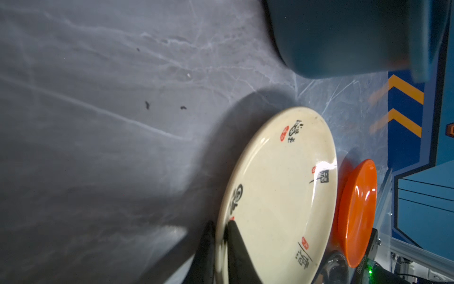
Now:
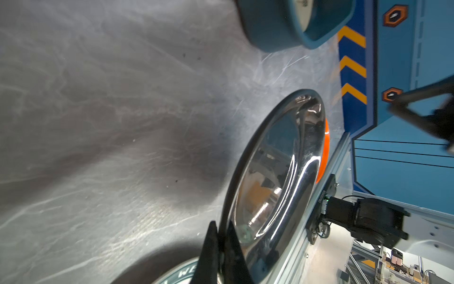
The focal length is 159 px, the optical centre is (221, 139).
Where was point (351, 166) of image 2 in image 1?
[392, 210]
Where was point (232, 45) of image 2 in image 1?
[253, 76]
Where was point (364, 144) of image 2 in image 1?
[410, 185]
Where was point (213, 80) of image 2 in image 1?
[215, 143]
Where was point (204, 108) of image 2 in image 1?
[193, 199]
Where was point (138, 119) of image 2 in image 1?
out of view
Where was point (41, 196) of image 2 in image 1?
out of view
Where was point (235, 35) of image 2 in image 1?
[260, 59]
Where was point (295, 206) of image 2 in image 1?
out of view
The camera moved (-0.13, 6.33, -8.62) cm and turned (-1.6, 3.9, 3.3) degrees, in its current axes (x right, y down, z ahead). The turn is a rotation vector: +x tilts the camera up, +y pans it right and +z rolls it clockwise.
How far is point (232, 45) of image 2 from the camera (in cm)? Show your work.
Same point in image 1: (253, 76)
Lens distortion: small, but non-square pixels can throw off triangulation
Estimated depth ≈ 19.7 cm
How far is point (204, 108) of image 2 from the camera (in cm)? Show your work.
Same point in image 1: (193, 199)
Lens distortion: small
Corrected for the turn = (193, 199) rotated by (1.6, -3.9, -3.3) degrees = (185, 197)
Parallax in y = 197 - 108 = 89 px
Pixels from centre = 197 - 139 = 58 px
Depth = (focal length * move down - pixels from centre * move ahead) / parallax = (159 * 6.33 - 58 * (-8.62)) / 89 = (1006.47 - (-499.96)) / 89 = 1506.43 / 89 = 16.9 cm
